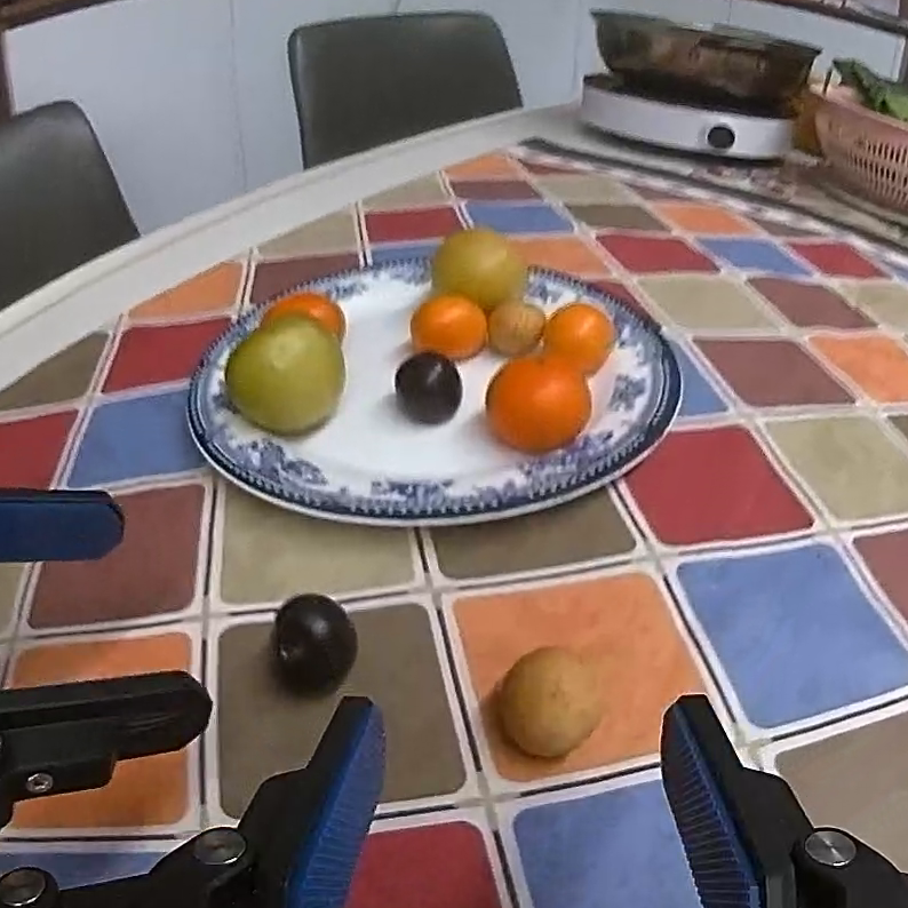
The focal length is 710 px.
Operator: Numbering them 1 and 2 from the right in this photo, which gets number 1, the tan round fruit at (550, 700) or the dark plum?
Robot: The tan round fruit.
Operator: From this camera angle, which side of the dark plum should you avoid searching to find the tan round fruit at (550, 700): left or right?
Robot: Left.
